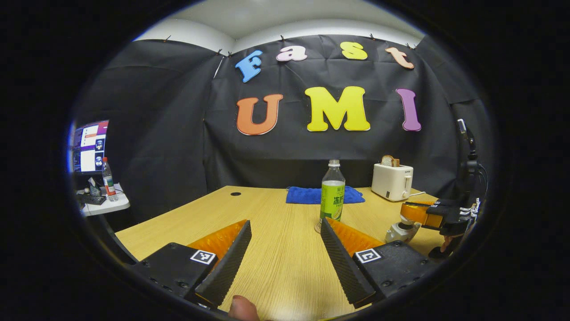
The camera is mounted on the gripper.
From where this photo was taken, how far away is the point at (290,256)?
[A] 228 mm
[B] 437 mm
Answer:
[A] 228 mm
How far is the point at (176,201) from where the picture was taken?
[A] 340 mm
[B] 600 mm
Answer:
[B] 600 mm
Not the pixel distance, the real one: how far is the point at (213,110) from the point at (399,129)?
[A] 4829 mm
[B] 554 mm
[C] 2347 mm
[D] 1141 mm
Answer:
[D] 1141 mm
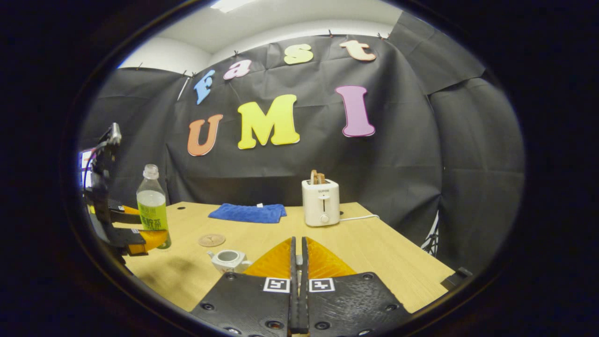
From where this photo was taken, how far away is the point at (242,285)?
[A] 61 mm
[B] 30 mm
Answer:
[A] 61 mm
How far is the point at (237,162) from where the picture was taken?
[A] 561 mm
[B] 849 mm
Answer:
[B] 849 mm
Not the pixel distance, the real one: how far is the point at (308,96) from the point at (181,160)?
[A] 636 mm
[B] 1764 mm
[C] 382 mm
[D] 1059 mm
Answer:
[D] 1059 mm
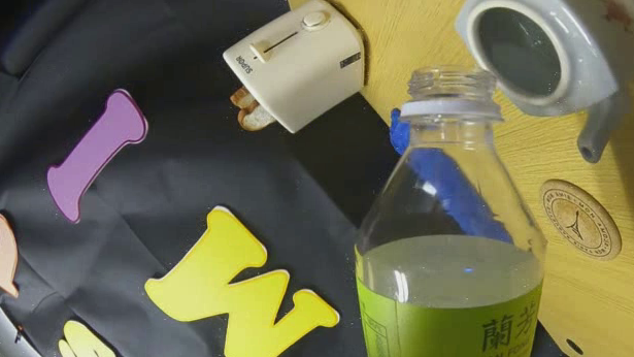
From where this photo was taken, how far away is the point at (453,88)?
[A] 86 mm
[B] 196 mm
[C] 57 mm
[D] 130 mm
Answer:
[A] 86 mm
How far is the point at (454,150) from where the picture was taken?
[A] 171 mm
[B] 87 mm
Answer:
[B] 87 mm
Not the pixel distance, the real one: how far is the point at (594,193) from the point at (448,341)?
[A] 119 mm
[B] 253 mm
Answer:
[B] 253 mm
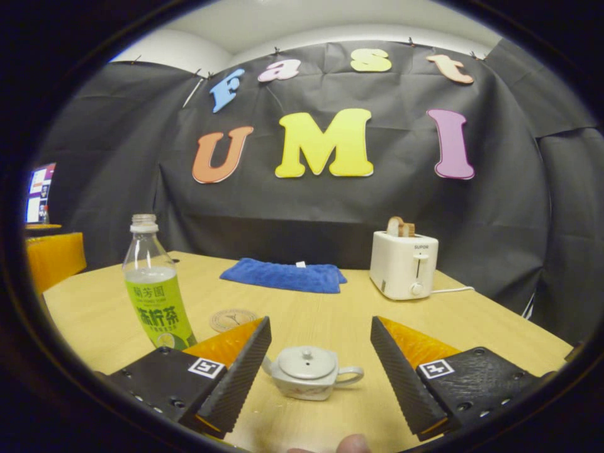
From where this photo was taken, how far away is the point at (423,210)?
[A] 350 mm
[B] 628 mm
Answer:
[B] 628 mm
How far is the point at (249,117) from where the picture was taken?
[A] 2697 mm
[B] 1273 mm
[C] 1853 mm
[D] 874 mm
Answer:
[D] 874 mm
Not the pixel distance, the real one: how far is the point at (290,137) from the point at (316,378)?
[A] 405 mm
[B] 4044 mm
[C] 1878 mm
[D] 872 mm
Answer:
[D] 872 mm
